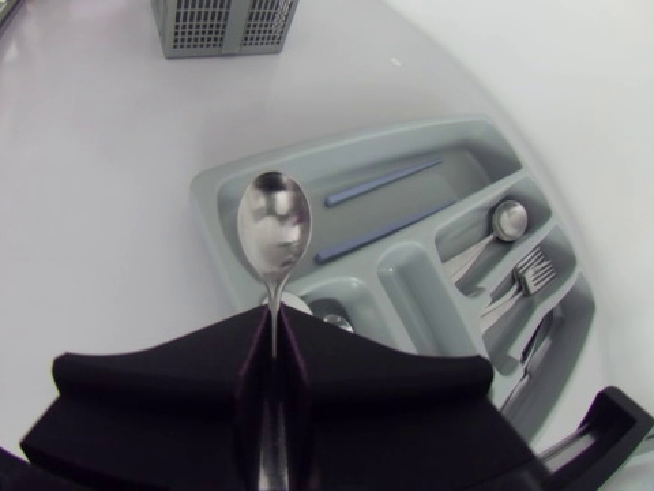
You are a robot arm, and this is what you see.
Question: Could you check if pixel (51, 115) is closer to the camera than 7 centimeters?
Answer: no

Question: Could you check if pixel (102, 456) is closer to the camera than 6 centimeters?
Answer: yes

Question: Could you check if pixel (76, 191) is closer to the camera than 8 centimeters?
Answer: no

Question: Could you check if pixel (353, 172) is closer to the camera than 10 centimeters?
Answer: no

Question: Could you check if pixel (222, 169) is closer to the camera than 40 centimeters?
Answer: yes

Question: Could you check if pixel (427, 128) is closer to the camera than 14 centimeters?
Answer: no

